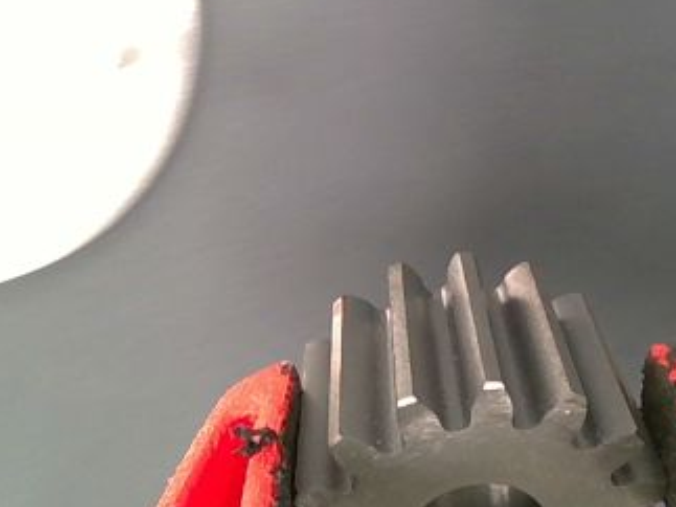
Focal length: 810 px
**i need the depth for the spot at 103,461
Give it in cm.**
about 23.8cm

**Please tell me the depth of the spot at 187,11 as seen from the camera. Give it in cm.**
about 17.1cm

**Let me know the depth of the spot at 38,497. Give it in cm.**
about 24.4cm

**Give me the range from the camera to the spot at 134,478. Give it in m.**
about 0.240m

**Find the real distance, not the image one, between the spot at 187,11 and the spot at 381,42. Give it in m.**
about 0.043m

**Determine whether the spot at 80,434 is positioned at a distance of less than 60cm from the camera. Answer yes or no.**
yes

